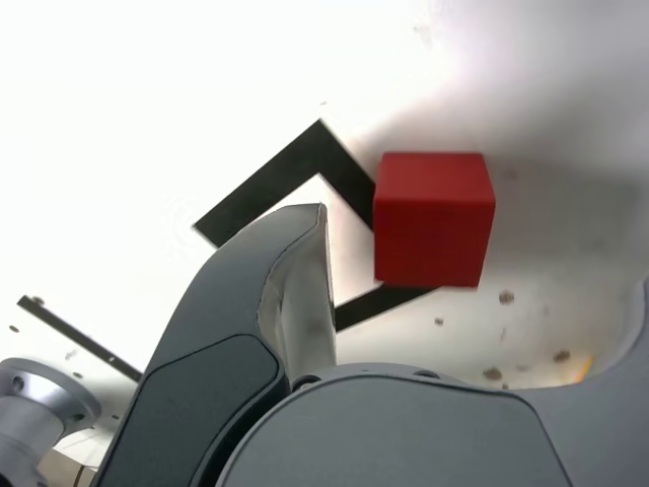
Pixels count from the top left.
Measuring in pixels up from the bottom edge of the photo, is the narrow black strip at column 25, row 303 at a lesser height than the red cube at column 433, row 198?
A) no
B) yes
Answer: B) yes
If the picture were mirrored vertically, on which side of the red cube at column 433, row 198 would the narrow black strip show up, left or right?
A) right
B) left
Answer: B) left
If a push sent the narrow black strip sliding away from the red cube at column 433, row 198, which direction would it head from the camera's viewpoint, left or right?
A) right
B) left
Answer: B) left
